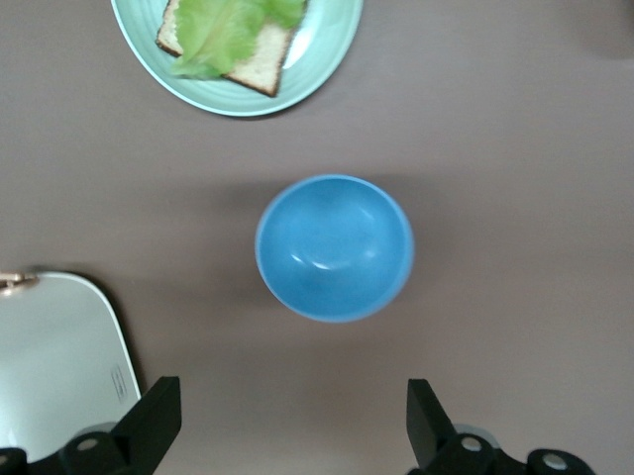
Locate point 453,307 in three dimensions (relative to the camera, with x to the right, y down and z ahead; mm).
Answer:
(143, 70, 411)

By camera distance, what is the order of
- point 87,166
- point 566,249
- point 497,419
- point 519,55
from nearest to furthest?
1. point 519,55
2. point 87,166
3. point 566,249
4. point 497,419

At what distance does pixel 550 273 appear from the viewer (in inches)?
15.72

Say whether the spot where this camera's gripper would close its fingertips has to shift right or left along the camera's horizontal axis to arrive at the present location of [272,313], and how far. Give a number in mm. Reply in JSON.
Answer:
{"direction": "left", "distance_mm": 40}

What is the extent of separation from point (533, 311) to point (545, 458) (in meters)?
0.362

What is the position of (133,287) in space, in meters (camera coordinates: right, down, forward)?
(-0.197, 0.048, 0.403)

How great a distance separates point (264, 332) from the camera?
419mm

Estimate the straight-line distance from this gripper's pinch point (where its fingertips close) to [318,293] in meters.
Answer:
0.205

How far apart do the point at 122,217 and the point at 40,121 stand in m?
0.111

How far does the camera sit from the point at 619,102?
0.349 m

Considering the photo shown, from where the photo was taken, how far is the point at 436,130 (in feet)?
1.170

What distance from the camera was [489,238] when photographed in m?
0.388

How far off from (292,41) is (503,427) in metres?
0.483

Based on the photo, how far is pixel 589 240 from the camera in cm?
38.9

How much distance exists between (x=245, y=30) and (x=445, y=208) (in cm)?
24.0

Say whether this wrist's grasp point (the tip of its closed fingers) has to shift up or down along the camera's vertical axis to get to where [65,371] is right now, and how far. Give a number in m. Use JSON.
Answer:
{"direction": "down", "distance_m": 0.048}

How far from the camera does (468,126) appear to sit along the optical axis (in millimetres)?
355

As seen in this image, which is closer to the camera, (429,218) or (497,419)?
(429,218)

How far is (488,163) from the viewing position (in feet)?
1.200

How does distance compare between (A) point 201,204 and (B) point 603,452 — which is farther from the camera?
(B) point 603,452

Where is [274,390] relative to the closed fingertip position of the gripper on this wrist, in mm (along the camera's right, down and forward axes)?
(-42, 109, 278)

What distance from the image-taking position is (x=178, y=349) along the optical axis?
42.6 cm

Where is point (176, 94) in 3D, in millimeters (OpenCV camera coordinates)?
(-120, -124, 320)

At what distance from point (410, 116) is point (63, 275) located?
37.4cm

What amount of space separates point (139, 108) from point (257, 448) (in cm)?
40.5

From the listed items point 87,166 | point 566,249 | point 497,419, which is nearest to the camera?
point 87,166
